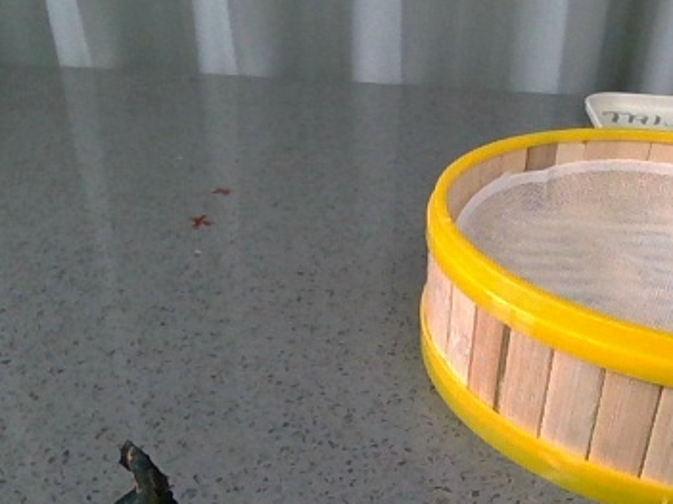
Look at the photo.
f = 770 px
quick q: the spot at pixel (635,416) under 500 mm from the cam? True or false? True.
From the spot at pixel (576,320), how far is the speckled grey table at (96,294) (mm)? 243 mm.
What's the 3D distance the spot at pixel (58,92) to the spot at pixel (491,227) (mm)? 496 mm.
